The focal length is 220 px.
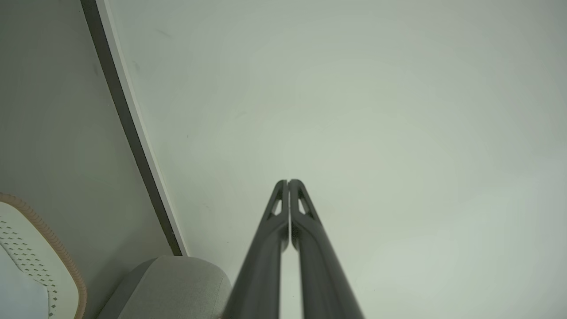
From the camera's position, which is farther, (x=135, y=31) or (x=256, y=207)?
(x=256, y=207)

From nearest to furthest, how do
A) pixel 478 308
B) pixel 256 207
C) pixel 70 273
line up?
pixel 70 273, pixel 256 207, pixel 478 308

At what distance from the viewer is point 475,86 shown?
0.560m

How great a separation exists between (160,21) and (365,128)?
1.992 feet

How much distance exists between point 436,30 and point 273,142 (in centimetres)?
50.4

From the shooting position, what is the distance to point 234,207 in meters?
0.794

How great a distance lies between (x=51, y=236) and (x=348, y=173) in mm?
706

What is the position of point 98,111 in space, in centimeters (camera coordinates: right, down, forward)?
(-50.0, -15.8, 55.9)

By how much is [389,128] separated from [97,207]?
846 mm

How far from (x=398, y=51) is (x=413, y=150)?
0.295 m

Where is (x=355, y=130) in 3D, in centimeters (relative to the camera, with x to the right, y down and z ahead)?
(21.0, -11.8, 63.6)

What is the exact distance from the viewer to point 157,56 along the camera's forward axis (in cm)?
54.6

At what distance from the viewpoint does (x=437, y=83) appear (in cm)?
56.2

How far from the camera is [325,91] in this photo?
58.3cm

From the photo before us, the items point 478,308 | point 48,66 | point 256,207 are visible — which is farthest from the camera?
point 478,308

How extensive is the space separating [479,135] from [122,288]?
3.794ft

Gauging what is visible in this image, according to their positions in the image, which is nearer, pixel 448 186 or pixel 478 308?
pixel 448 186

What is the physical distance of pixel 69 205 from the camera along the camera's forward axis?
484 millimetres

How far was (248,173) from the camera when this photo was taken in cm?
71.8

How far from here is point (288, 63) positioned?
0.549 m

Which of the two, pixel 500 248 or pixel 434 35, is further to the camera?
pixel 500 248

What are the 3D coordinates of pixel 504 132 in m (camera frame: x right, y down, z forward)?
(0.665, -0.114, 0.618)

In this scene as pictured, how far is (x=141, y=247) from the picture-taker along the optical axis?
0.737 metres
